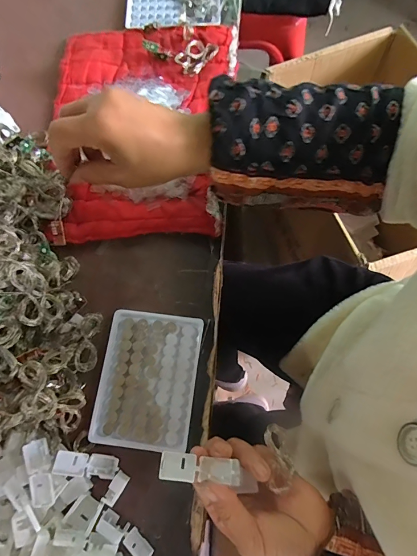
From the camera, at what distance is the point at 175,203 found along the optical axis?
1.294 feet

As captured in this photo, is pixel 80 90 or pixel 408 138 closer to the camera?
pixel 408 138

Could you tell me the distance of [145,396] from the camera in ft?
1.07

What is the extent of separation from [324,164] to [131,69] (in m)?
0.32

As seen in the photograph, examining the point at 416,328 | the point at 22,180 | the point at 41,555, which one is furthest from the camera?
the point at 22,180

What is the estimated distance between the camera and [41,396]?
284 millimetres

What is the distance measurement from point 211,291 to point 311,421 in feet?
0.55

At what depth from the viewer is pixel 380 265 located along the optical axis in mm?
576

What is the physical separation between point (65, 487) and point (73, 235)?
255 millimetres

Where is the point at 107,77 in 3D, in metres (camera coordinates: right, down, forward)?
(-0.132, -0.259, 0.456)

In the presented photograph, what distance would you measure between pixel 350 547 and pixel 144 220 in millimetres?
353

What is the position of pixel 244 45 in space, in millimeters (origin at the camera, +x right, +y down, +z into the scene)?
(93, -606, 925)

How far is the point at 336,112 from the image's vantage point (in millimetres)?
287

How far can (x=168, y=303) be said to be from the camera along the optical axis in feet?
1.19

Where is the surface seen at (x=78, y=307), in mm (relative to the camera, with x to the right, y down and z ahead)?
(-137, 32, 354)

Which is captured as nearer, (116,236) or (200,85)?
(116,236)

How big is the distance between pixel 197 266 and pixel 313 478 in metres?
0.28

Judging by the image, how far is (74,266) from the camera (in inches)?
14.18

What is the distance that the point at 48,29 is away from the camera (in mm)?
505

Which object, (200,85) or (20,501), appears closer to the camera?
(20,501)

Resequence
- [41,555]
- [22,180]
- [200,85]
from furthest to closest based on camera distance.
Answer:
[200,85], [22,180], [41,555]

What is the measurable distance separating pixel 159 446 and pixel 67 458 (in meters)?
0.08

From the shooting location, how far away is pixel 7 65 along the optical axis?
486 millimetres
